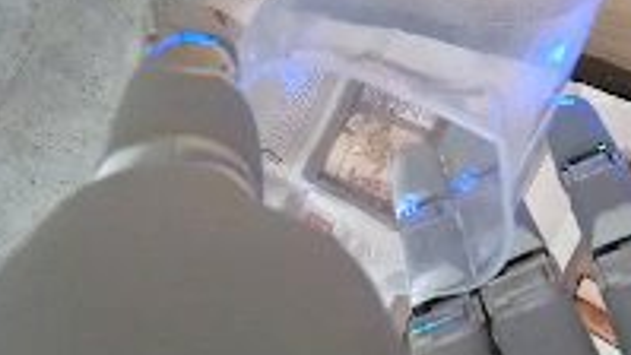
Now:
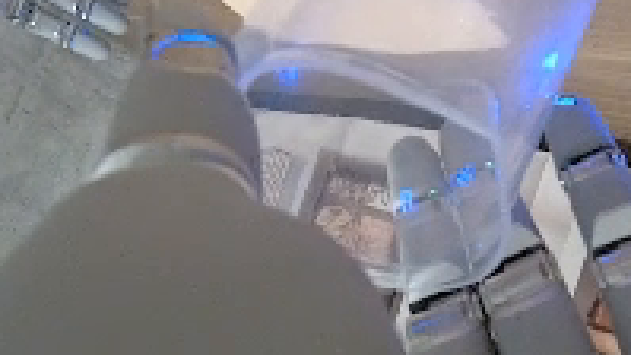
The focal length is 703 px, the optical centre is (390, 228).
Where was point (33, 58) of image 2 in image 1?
out of view
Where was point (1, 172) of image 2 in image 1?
[46, 37]
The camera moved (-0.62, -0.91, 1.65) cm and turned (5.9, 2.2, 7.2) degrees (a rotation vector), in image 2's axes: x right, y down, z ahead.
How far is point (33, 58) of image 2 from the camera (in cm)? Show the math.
In image 1: out of view, so can't triangulate
Depth by eye ~ 91.0 cm
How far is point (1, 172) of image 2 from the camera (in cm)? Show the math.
In image 1: (46, 37)
Lens distortion: small, but non-square pixels can throw off triangulation
Depth by eye ~ 90.9 cm
